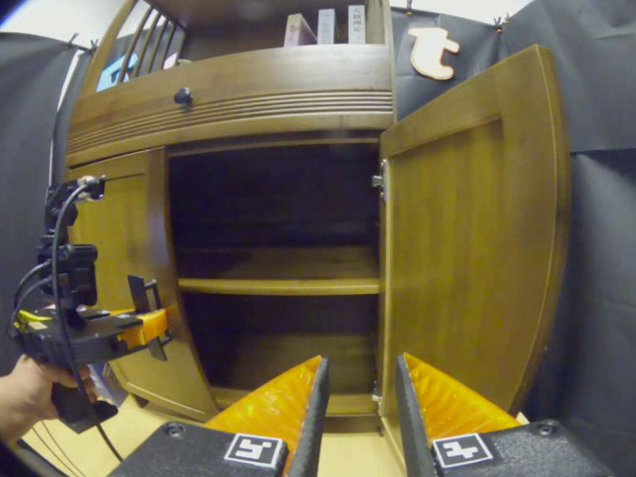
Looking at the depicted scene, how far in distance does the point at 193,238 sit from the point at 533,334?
791 mm

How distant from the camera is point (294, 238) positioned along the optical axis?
74.7cm

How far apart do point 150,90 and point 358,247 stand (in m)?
0.562

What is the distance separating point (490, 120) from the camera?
12.4cm

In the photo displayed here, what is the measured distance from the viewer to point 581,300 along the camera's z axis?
1.726 feet

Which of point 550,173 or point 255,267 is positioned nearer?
point 550,173

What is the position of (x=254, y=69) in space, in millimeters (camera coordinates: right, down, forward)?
(-101, -273, 365)

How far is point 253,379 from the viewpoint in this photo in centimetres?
60.7

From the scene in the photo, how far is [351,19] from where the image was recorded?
1.883ft

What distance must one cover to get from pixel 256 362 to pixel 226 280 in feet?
1.143

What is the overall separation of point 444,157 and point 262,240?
61.2 centimetres

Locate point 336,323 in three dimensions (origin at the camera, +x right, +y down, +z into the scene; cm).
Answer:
(5.0, 27.8, 83.6)

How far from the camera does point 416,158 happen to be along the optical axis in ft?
0.821

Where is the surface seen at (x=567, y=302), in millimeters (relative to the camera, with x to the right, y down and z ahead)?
(661, 199, 584)

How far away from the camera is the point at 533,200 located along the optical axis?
0.331 feet

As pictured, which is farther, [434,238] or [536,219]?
[434,238]

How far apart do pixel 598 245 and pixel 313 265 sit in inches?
26.24

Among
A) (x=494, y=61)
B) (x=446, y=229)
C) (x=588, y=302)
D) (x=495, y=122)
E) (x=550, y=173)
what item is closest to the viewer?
(x=550, y=173)

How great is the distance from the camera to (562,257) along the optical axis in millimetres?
90

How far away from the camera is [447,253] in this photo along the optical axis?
0.653ft

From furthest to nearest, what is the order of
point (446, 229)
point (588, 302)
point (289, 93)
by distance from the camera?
1. point (588, 302)
2. point (289, 93)
3. point (446, 229)

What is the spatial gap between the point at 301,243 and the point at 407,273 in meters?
0.461

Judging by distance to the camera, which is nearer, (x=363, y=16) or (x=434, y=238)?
(x=434, y=238)
